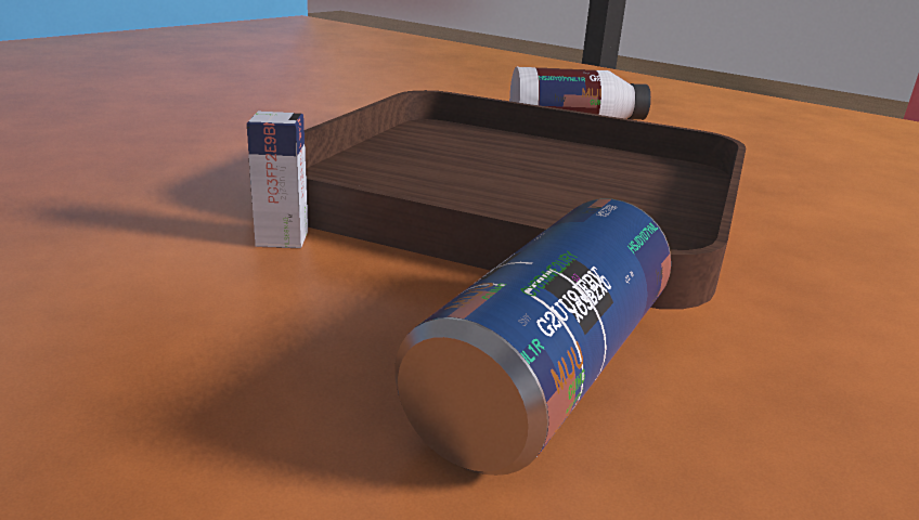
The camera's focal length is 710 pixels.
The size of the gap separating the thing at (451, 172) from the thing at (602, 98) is 0.7 centimetres.
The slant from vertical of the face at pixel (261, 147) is 0 deg.
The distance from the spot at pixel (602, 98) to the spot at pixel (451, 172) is 17.8 centimetres.
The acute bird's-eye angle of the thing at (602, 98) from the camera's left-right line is 5 deg.
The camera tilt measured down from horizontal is 26 deg.
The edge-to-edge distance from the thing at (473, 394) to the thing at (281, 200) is 12.3 centimetres.
